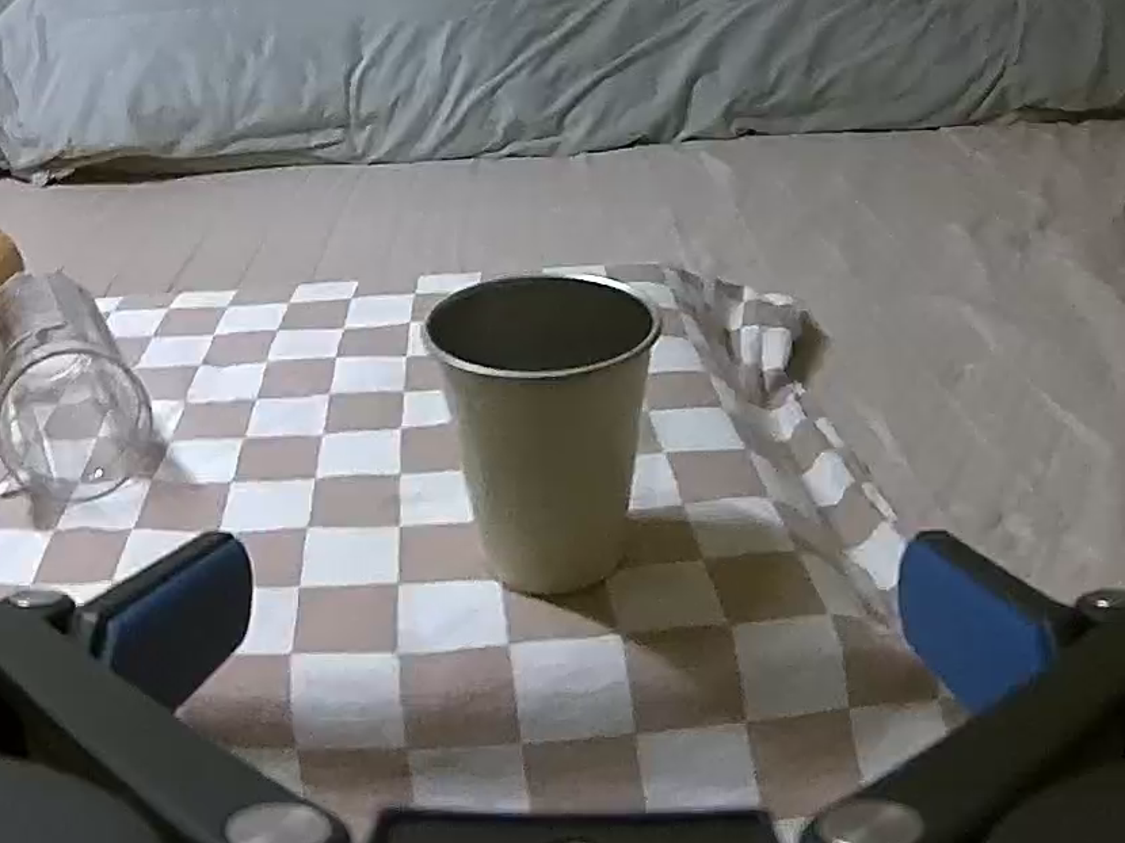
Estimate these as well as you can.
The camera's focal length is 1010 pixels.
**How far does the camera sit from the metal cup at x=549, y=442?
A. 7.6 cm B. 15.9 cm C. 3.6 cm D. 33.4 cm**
D.

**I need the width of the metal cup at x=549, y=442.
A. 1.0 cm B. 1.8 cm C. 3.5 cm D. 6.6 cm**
D.

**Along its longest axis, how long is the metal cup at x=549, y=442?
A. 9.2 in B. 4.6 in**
B.

